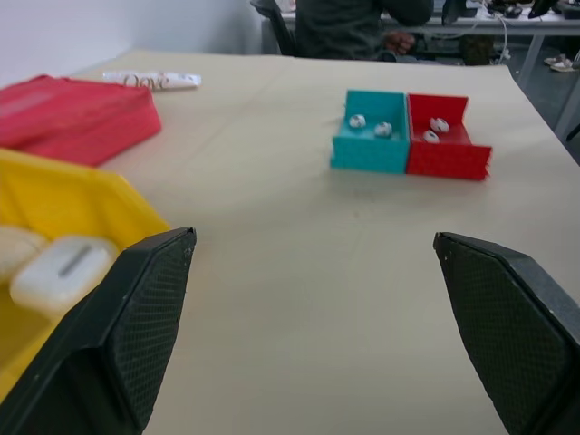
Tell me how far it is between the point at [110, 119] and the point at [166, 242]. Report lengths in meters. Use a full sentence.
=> The straight-line distance between the point at [110, 119] and the point at [166, 242] is 0.377 m.
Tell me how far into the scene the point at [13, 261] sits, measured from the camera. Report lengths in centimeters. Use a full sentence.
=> The distance from the camera to the point at [13, 261] is 24.9 cm.
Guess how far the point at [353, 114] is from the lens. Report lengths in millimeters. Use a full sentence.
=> Looking through the camera, the point at [353, 114] is about 475 mm away.
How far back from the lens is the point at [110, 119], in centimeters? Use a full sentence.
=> Along the camera's viewing axis, the point at [110, 119] is 39.8 cm out.
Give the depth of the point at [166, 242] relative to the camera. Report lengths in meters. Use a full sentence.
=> The camera is separated from the point at [166, 242] by 0.083 m.
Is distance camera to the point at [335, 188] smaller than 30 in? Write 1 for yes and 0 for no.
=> 1
